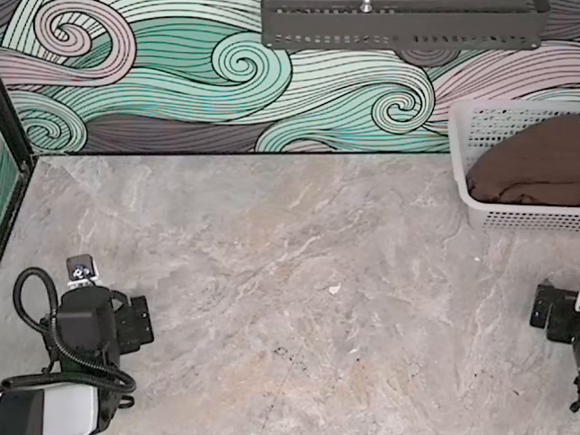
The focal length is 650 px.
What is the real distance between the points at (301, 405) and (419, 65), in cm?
61.7
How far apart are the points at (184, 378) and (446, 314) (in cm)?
41.4
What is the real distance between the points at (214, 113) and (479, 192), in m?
0.51
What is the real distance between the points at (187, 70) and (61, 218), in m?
0.34
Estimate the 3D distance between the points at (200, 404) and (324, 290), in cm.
26.6
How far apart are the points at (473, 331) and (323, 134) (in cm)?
48.0
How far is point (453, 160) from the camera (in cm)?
110.5
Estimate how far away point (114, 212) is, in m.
1.16
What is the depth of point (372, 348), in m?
0.99
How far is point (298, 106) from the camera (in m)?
1.22
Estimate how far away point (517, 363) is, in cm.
97.0
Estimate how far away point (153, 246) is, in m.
1.11
